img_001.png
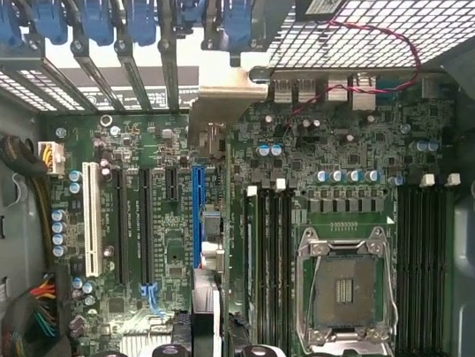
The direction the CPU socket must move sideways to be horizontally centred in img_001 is left.
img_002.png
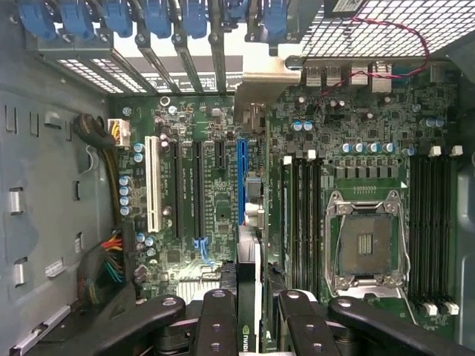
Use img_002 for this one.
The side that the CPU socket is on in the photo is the right.
